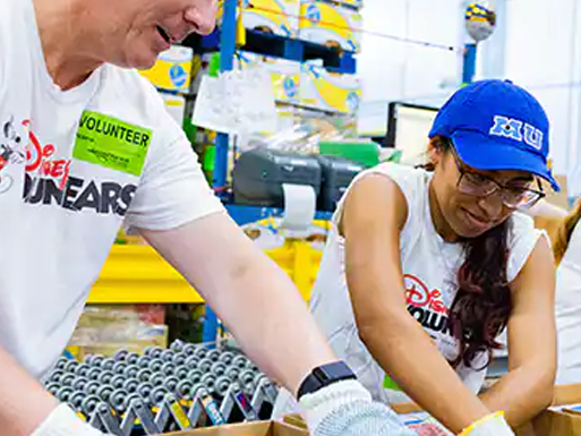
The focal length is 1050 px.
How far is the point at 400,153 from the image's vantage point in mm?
4703

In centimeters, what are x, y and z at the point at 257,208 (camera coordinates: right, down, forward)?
(-13, -4, 424)

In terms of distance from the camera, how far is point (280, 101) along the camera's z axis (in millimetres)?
4835

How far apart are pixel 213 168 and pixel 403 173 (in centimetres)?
267

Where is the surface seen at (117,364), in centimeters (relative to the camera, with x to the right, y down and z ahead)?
(-56, 47, 346)

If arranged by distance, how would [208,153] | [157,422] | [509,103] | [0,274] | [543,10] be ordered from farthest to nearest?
[543,10] > [208,153] > [157,422] > [509,103] > [0,274]

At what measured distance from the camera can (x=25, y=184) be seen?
1.22 metres

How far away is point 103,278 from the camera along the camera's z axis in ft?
12.8

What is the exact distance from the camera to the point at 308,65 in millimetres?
4890

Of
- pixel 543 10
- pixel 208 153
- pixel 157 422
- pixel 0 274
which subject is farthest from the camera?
pixel 543 10

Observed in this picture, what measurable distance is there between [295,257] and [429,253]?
7.68ft

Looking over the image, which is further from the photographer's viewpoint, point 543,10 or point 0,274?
point 543,10

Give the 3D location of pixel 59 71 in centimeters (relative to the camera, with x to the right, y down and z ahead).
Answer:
(-27, -17, 128)

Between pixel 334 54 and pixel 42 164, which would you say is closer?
pixel 42 164

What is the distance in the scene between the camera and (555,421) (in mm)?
1587

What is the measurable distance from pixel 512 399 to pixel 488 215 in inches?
12.3

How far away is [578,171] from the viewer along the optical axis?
27.3 ft

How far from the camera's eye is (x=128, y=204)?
1367mm

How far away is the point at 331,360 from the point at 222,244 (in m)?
0.23

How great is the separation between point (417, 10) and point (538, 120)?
8.52m

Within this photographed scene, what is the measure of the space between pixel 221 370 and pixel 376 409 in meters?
2.10

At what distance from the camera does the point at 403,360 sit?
1.68m

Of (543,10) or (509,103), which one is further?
(543,10)
